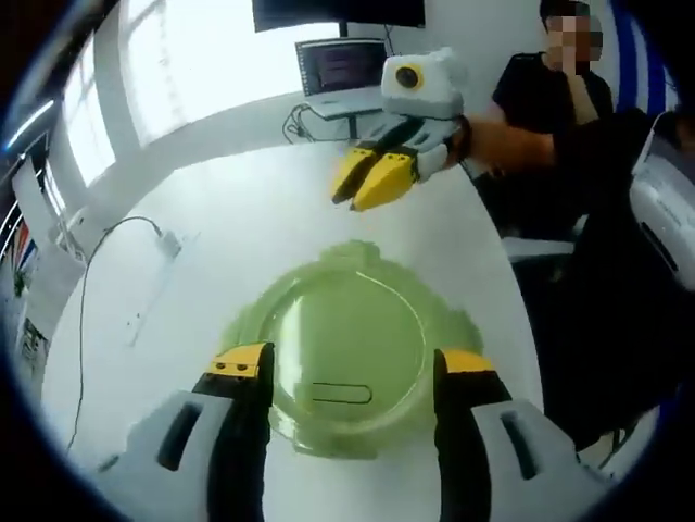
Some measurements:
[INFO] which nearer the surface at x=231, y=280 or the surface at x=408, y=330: the surface at x=408, y=330
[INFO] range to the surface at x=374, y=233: 35.6 centimeters
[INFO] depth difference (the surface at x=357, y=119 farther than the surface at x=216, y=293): 59.3 centimeters
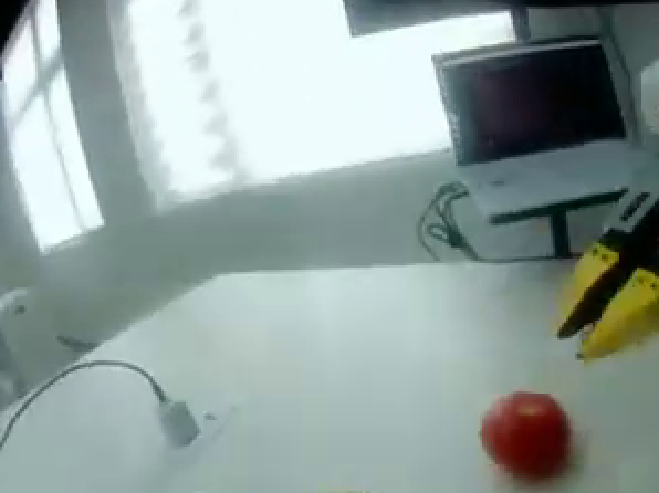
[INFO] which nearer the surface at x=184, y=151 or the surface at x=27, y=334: the surface at x=184, y=151
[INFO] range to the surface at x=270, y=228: 173.6 centimeters
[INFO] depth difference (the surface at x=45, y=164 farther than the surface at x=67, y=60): 55.1 centimeters
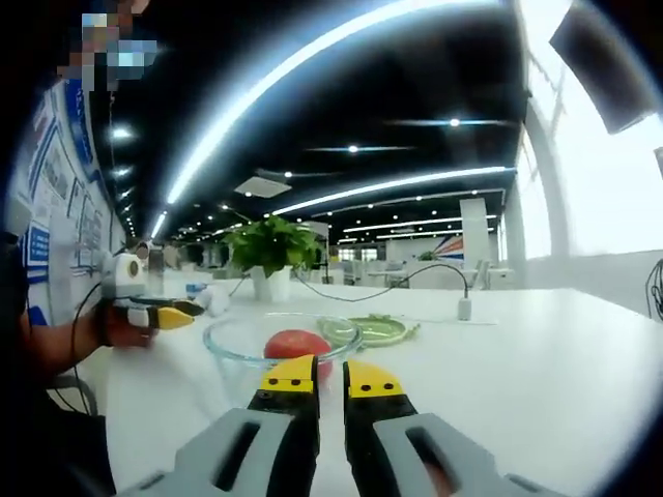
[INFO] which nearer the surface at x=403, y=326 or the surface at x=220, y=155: the surface at x=403, y=326
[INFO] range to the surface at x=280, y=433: 4.6 centimeters
